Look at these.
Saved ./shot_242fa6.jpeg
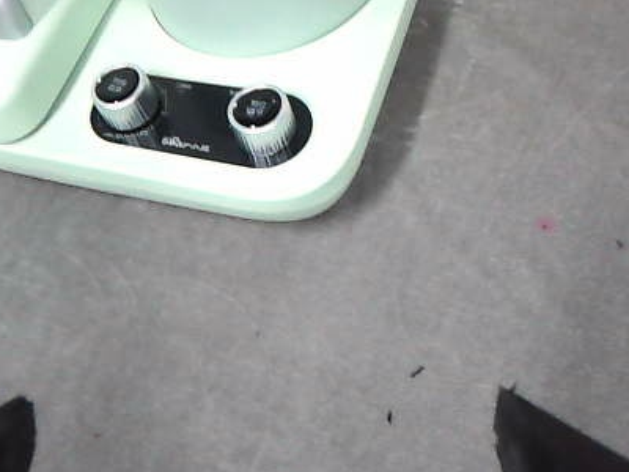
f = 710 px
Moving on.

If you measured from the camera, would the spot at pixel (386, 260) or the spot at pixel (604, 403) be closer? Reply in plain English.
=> For the spot at pixel (386, 260) versus the spot at pixel (604, 403), closer to the camera is the spot at pixel (604, 403).
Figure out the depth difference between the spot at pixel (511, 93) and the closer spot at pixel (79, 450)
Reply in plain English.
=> Seen from the camera, the spot at pixel (511, 93) lies further off than the spot at pixel (79, 450) by about 67 mm.
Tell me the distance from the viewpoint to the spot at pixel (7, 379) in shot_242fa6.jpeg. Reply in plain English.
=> Relative to the camera, the spot at pixel (7, 379) in shot_242fa6.jpeg sits at a depth of 395 mm.
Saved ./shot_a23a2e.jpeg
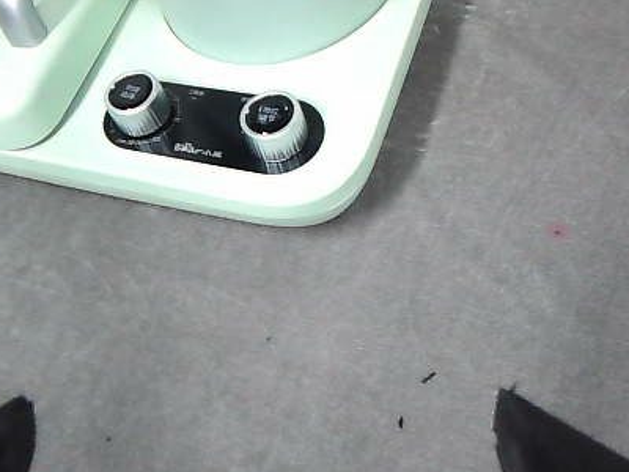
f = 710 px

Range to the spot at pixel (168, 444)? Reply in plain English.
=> Measured from the camera, the spot at pixel (168, 444) is 365 mm away.
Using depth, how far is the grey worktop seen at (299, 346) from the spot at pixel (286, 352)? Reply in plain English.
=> The segment joining the grey worktop seen at (299, 346) and the spot at pixel (286, 352) has a length of 8 mm.
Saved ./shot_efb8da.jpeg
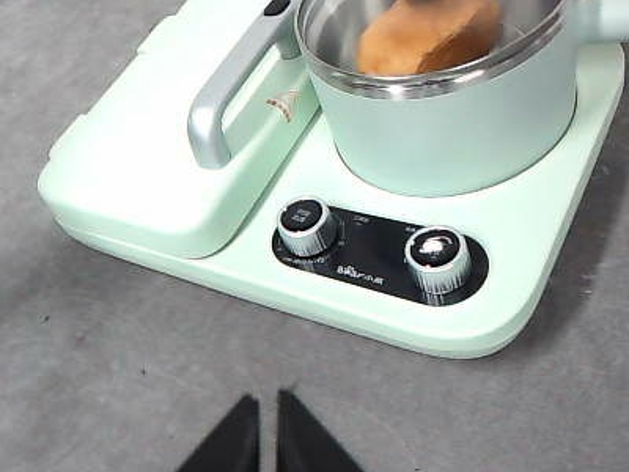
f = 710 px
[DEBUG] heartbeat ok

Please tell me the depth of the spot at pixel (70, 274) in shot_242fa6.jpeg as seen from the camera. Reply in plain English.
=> The z-distance from the camera to the spot at pixel (70, 274) in shot_242fa6.jpeg is 422 mm.
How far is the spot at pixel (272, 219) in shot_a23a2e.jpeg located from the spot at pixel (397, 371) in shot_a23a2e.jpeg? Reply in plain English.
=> The spot at pixel (272, 219) in shot_a23a2e.jpeg and the spot at pixel (397, 371) in shot_a23a2e.jpeg sit about 103 mm from each other.
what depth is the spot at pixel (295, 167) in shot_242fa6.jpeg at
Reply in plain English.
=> The spot at pixel (295, 167) in shot_242fa6.jpeg is at a depth of 367 mm.
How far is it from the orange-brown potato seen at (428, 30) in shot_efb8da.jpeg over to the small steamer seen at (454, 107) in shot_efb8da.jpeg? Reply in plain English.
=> Measured in 3D, the distance from the orange-brown potato seen at (428, 30) in shot_efb8da.jpeg to the small steamer seen at (454, 107) in shot_efb8da.jpeg is 57 mm.
